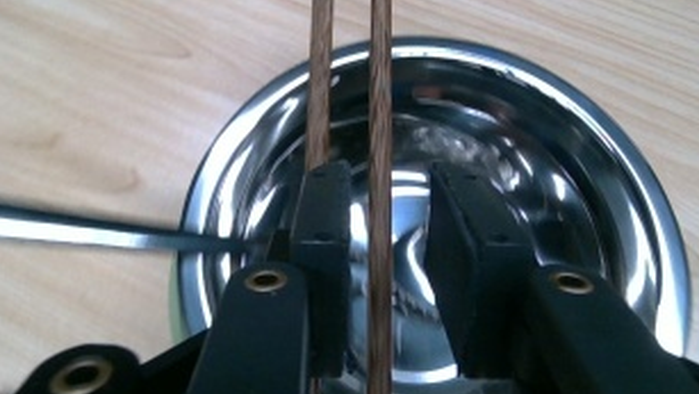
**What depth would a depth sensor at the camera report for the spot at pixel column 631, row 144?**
About 0.147 metres from the camera.

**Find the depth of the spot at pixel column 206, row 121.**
About 0.211 metres from the camera.

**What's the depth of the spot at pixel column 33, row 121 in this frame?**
It's roughly 0.211 metres from the lens.

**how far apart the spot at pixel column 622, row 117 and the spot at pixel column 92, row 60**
Close to 0.238 metres.

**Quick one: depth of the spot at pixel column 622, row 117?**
Around 0.212 metres.

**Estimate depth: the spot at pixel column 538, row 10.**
Maybe 0.237 metres.

